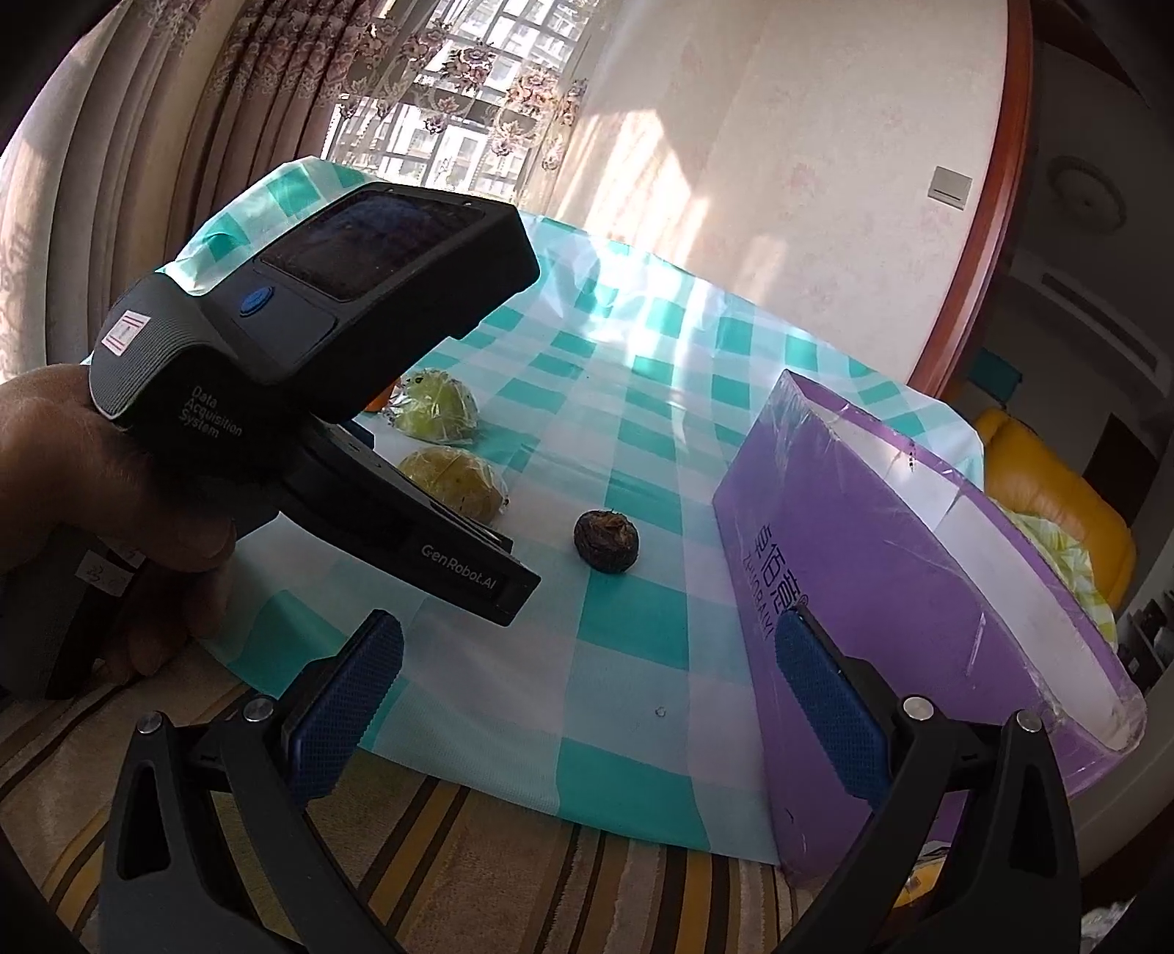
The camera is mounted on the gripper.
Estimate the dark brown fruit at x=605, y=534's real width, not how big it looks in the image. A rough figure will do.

about 0.03 metres

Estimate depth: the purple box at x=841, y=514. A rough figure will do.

about 0.17 metres

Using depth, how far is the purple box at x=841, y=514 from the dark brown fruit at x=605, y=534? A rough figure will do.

about 0.12 metres

